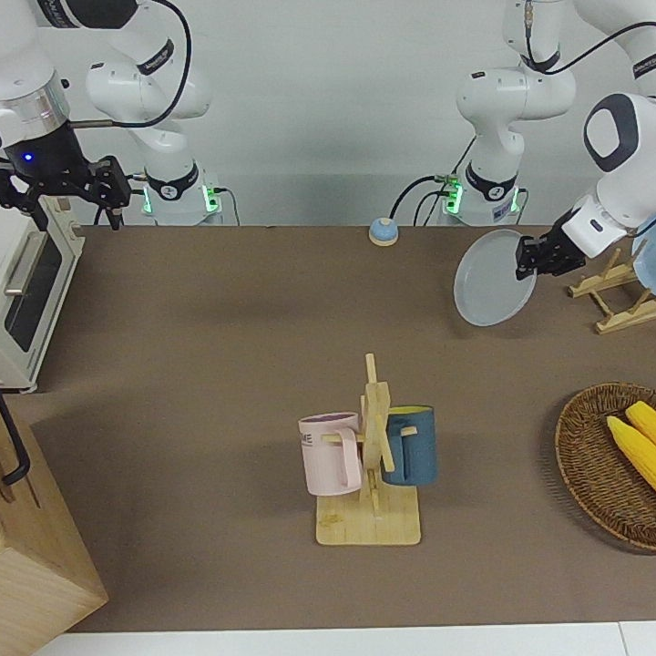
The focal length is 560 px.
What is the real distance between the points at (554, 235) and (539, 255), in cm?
5.2
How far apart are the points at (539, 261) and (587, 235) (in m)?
0.14
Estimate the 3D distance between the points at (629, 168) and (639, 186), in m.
0.03
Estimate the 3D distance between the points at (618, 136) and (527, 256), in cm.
23.1
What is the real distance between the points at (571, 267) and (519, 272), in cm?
8.6
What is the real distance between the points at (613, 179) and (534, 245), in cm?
16.2
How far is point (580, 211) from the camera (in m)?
0.81
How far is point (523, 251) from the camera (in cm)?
91.7
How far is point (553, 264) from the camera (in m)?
0.95
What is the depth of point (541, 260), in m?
0.94
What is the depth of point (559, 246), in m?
0.89
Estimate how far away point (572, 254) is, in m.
0.88
